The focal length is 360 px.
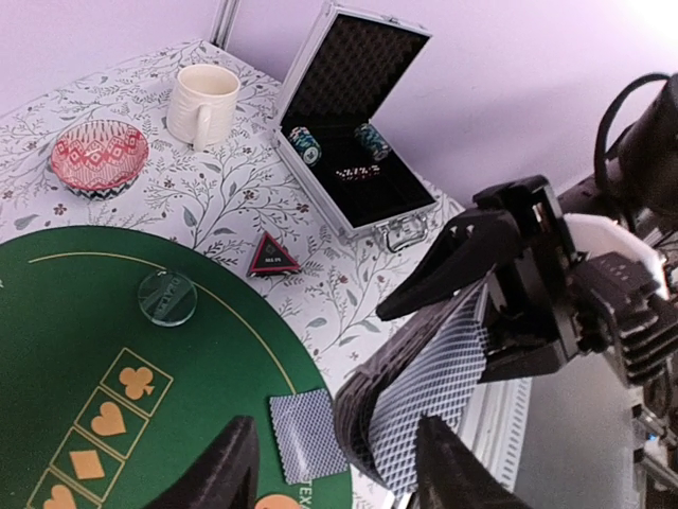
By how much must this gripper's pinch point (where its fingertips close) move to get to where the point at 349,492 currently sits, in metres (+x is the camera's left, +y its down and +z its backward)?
(-0.012, 0.180, -0.198)

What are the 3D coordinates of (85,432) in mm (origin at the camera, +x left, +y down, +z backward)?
(212, 154, -228)

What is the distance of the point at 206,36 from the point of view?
681mm

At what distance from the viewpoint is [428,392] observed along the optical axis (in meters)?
0.13

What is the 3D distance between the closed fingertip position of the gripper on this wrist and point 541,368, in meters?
0.12

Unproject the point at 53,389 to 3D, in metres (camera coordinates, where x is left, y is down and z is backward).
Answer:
(0.247, 0.122, -0.233)

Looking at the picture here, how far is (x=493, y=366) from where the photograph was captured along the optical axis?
16.1 centimetres

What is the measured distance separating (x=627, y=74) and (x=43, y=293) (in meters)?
0.88

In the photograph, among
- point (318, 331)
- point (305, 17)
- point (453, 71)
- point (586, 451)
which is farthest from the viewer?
point (305, 17)

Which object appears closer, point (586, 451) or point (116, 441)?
point (116, 441)

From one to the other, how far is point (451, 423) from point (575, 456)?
1.687 feet

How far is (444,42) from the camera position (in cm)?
55.4

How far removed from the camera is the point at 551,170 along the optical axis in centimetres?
60.1

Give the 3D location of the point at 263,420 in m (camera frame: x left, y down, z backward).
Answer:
(0.067, 0.158, -0.305)

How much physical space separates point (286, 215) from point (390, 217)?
145 mm

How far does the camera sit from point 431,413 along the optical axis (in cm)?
12.4

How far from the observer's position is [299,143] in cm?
51.0

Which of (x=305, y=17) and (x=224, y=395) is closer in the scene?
(x=224, y=395)

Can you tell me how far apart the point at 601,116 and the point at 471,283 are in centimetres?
59.5

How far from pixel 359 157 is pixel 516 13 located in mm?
380

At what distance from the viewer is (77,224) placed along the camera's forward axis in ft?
1.09

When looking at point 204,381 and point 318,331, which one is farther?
point 318,331

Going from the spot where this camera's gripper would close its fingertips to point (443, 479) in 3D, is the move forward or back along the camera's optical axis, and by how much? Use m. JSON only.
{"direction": "back", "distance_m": 0.027}

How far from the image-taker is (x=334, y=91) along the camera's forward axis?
0.53 m

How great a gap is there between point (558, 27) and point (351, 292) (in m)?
0.55

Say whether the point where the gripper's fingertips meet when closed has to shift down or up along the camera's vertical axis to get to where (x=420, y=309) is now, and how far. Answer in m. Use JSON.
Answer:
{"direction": "up", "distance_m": 0.025}

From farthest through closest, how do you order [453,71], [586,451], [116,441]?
[453,71], [586,451], [116,441]
